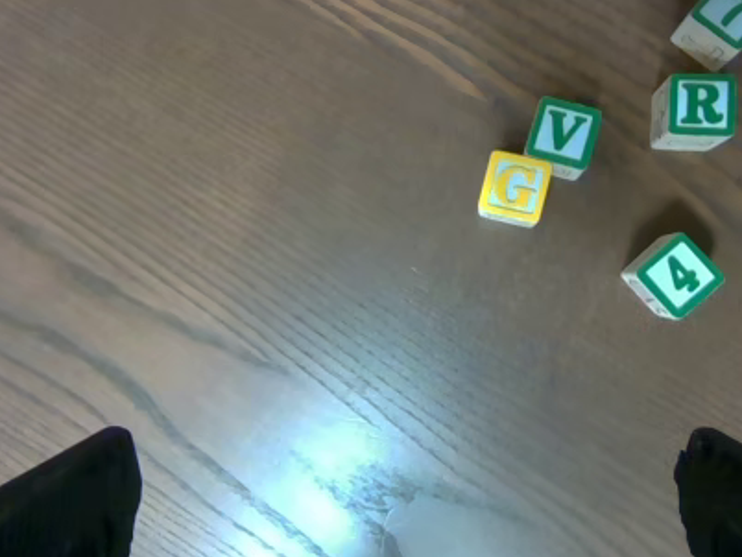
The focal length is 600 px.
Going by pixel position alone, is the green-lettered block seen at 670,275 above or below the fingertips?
Above.
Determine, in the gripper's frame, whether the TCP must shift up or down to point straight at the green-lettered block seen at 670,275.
Down.
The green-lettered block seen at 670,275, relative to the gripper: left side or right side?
Right.
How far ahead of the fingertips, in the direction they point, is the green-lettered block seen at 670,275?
About 0.173 meters.
